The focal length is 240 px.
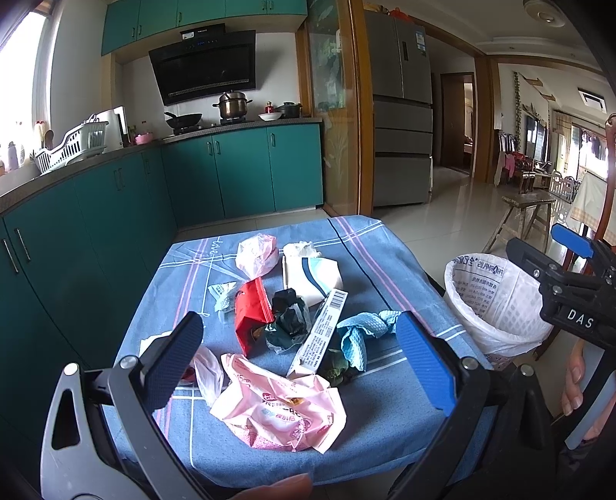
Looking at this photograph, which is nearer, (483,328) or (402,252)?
(483,328)

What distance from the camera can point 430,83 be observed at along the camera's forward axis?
1.48m

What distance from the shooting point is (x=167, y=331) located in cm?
30.6

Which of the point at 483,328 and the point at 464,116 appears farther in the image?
the point at 464,116

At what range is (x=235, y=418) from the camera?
0.552 feet

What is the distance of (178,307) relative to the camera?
353mm

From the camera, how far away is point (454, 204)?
81.99 inches

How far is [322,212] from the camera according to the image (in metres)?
1.99

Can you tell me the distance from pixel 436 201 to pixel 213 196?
7.048 ft

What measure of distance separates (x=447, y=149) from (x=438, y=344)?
16.768ft

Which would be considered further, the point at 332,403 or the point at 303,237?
the point at 303,237

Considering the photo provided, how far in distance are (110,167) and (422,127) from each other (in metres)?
2.25

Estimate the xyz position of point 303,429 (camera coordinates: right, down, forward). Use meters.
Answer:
(0.004, 0.168, 0.171)

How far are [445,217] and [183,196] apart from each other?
221.0cm

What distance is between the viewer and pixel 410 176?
1883 mm

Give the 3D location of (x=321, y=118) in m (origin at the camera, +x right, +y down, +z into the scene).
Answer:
(0.182, -1.008, 1.657)

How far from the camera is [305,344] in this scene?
23.8cm
